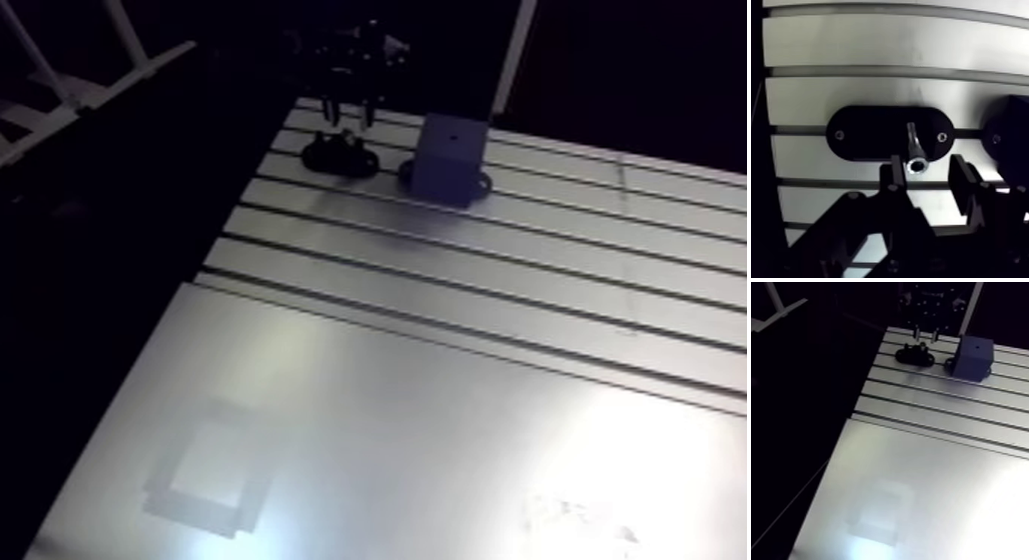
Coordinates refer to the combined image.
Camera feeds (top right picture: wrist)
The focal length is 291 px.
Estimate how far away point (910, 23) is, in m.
0.211
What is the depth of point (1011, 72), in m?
0.222
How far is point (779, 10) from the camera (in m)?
0.212
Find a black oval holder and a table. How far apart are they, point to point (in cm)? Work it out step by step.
Black oval holder: pixel (859, 134), depth: about 22.6 cm
Table: pixel (935, 48), depth: about 21.7 cm
Offset in the image plane: about 9.0 cm
Depth offset = 22.6 - 21.7 = 0.9 cm
Total distance = sqrt(offset in the image plane^2 + depth offset^2) = sqrt(9.0^2 + 0.9^2) = 9.0 cm
